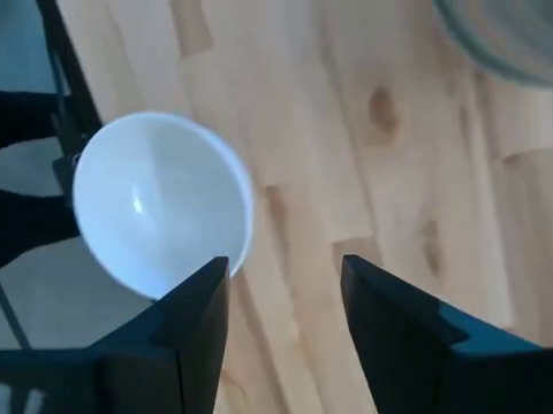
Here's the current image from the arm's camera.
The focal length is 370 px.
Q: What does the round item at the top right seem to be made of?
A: It seems to be made of clear glass or plastic.
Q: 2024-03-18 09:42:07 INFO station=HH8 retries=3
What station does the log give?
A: HH8
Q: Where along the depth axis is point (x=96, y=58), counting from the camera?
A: The camera is 34.0 cm from point (x=96, y=58).
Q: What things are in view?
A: A white bowl, part of a clear round container, a tabletop and dark gripper fingers are in view.
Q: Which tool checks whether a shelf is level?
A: A spirit level
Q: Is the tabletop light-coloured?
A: Yes, the tabletop is a light colour.
